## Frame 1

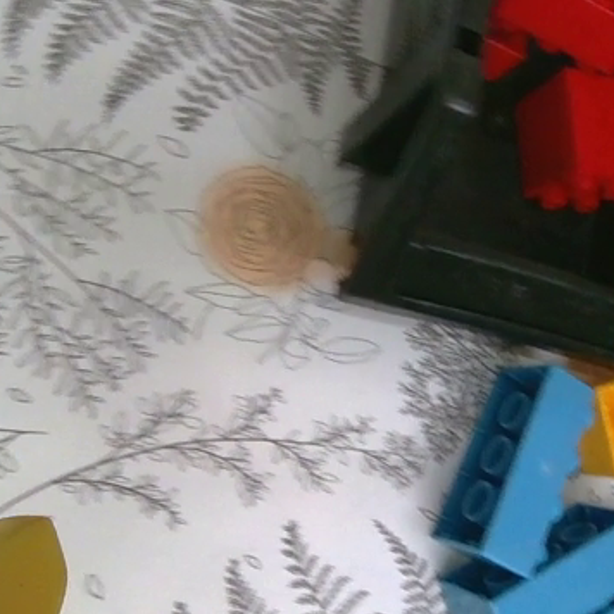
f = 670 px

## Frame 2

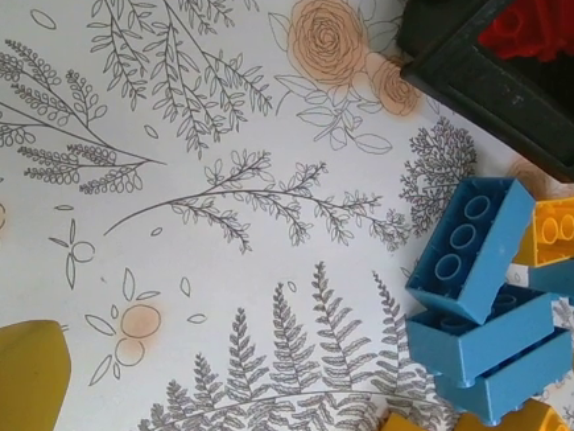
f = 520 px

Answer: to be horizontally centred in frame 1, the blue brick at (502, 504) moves left.
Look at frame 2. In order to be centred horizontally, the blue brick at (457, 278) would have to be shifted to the left.
